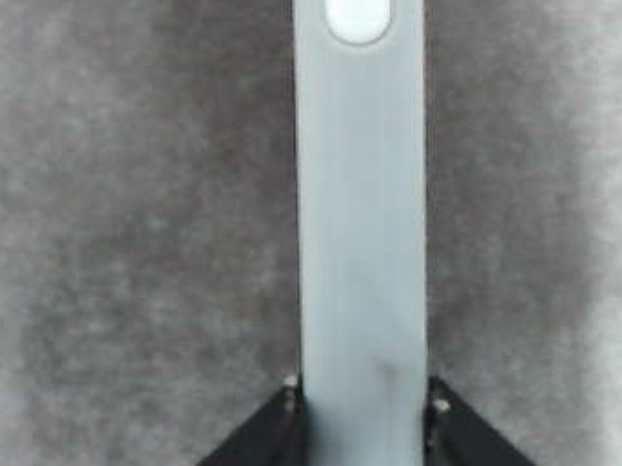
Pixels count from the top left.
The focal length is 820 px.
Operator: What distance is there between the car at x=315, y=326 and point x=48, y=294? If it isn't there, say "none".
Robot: none
Operator: Looking at this photo, what's the depth of point x=296, y=405?
Robot: Roughly 0.12 m.
Operator: What's the distance to point x=200, y=229 from the camera position?
Robot: Roughly 0.14 m.
